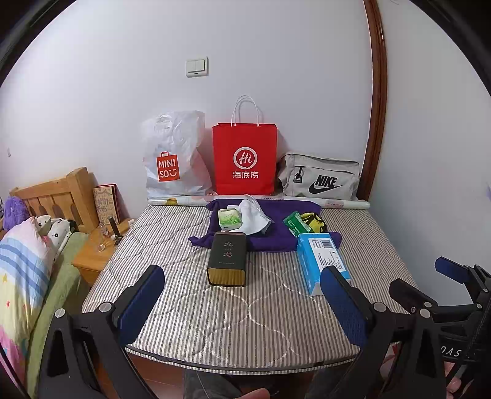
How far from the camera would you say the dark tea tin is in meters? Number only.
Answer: 0.384
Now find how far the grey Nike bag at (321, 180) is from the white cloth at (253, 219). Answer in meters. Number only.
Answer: 0.340
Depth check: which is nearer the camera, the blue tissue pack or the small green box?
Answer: blue tissue pack
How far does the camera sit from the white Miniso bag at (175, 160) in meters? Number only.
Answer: 0.597
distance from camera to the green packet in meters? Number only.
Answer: 0.558
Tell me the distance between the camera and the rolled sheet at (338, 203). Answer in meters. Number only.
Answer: 0.667
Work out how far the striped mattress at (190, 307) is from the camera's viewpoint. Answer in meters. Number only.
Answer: 0.348
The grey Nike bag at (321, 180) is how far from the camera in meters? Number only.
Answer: 0.668
